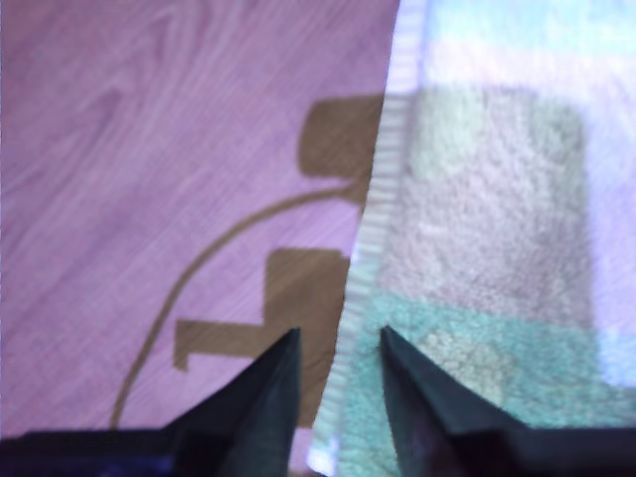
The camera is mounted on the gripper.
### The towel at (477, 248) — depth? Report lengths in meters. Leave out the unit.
0.136

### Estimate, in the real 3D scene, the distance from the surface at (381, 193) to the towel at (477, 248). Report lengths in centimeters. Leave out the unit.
3.9

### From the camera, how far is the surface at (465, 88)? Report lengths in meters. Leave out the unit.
0.141

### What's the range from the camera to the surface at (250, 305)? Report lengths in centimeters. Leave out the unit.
17.3

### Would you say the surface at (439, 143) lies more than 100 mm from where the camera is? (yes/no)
Yes.

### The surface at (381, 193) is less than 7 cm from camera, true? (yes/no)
No.

